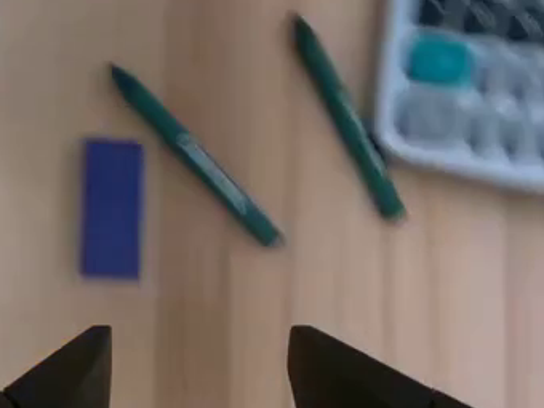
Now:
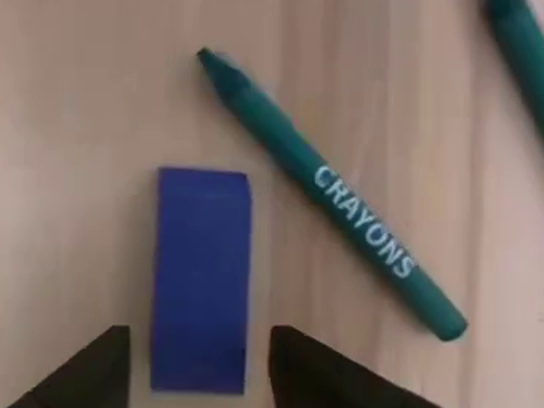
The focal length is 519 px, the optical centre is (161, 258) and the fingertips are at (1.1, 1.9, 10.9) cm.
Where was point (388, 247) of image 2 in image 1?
[228, 186]
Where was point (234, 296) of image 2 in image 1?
[132, 218]
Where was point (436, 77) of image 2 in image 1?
[263, 83]
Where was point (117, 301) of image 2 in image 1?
[57, 222]
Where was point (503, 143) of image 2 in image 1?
[307, 122]
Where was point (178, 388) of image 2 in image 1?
[99, 273]
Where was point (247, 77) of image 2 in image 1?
[139, 81]
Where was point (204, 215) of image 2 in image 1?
[114, 169]
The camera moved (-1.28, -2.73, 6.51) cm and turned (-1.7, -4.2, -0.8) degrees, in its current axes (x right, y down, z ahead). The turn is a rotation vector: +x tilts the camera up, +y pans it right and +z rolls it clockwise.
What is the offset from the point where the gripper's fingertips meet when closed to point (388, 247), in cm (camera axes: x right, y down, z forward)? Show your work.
Same point in image 1: (228, 186)
Lens distortion: small
Corrected for the turn = (228, 186) rotated by (1.7, 4.2, 0.8) degrees = (269, 170)
Parallax in x = 269 - 388 = -119 px
Pixels from centre = 269 - 161 = 108 px
Depth = (focal length * move right - pixels from centre * move ahead) / parallax = (519 * (-1.28) - 108 * 6.51) / (-119) = (-664.32 - 703.08) / (-119) = -1367.4 / (-119) = 11.5 cm
Right of the camera = (x - centre x) * depth / focal length = (388 - 161) * 11.5 / 519 = 5.0 cm
Down from the camera = (y - centre y) * depth / focal length = (247 - 258) * 11.5 / 519 = -0.2 cm
Offset = (right, down, depth) - fingertips = (5.0, -0.2, 11.5) - (1.1, 1.9, 10.9) = (3.9, -2.1, 0.6) cm
If I closed now, would that point be between the fingertips? maybe
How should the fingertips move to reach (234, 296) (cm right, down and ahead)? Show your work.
Same point in image 1: (132, 218)
Lens distortion: small
Corrected for the turn = (132, 218) rotated by (1.7, 4.2, 0.8) degrees = (171, 202)
Parallax in y = 202 - 296 = -94 px
Pixels from centre = 202 - 258 = -56 px
Depth = (focal length * move down - pixels from centre * move ahead) / parallax = (519 * (-2.73) - (-56) * 6.51) / (-94) = (-1416.87 - (-364.56)) / (-94) = -1052.31 / (-94) = 11.2 cm
Right of the camera = (x - centre x) * depth / focal length = (234 - 161) * 11.2 / 519 = 1.6 cm
Down from the camera = (y - centre y) * depth / focal length = (296 - 258) * 11.2 / 519 = 0.8 cm
Offset = (right, down, depth) - fingertips = (1.6, 0.8, 11.2) - (1.1, 1.9, 10.9) = (0.5, -1.1, 0.3) cm
If I closed now, would that point be between the fingertips? maybe
